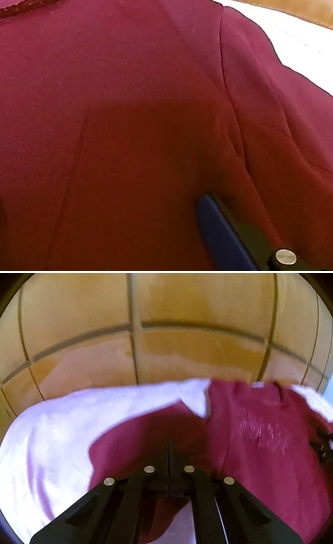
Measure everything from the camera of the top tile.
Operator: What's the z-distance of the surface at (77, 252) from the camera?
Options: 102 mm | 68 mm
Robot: 102 mm
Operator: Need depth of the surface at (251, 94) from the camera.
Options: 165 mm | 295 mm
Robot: 165 mm
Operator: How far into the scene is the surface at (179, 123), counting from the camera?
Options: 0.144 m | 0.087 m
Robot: 0.144 m
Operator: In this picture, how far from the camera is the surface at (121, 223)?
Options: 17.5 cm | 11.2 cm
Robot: 11.2 cm
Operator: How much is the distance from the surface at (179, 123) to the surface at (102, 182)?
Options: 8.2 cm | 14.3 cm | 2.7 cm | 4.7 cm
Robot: 4.7 cm
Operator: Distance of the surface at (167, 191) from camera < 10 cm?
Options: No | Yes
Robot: No
